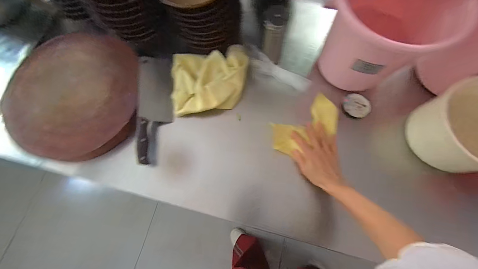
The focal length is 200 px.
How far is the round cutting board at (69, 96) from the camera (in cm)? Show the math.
Opposite edges: (1, 98), (137, 98)
Physical size ≈ 37.6 cm
Size in pixels = 137 − 1 = 136 px
Depth = focal length × physical size ÷ size in pixels = 200 × 37.6 ÷ 136 = 55.3 cm
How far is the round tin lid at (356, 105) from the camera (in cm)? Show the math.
Opposite edges: (341, 105), (371, 105)
Physical size ≈ 8.1 cm
Size in pixels = 371 − 341 = 30 px
Depth = focal length × physical size ÷ size in pixels = 200 × 8.1 ÷ 30 = 54.0 cm
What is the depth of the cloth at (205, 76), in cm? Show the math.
Opposite edges: (171, 73), (247, 73)
Physical size ≈ 21.3 cm
Size in pixels = 247 − 171 = 76 px
Depth = focal length × physical size ÷ size in pixels = 200 × 21.3 ÷ 76 = 56.1 cm
